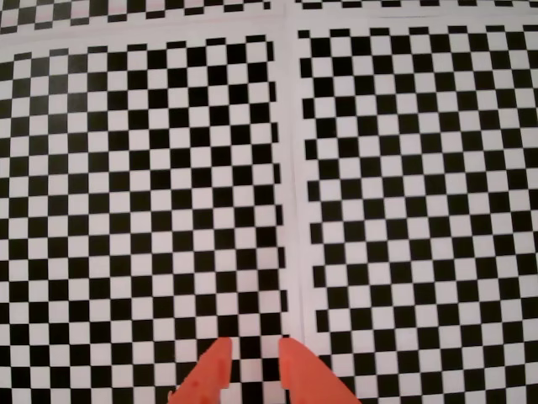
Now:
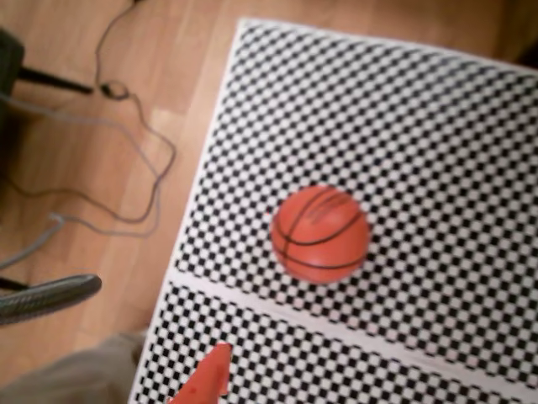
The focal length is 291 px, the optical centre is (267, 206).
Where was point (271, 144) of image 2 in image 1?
out of view
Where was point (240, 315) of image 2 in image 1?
out of view
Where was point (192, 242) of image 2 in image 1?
out of view
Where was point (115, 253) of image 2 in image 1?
out of view
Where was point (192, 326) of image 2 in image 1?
out of view
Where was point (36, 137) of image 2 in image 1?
out of view
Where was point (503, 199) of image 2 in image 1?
out of view
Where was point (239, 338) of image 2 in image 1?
out of view
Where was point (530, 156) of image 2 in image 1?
out of view
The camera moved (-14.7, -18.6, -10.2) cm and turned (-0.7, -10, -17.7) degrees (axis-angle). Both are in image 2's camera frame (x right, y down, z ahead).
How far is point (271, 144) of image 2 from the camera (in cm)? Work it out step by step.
In image 1: out of view, so can't triangulate
Estimated depth ≈ 22.6 cm
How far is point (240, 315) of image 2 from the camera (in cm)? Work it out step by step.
In image 1: out of view, so can't triangulate
Estimated depth ≈ 22.0 cm
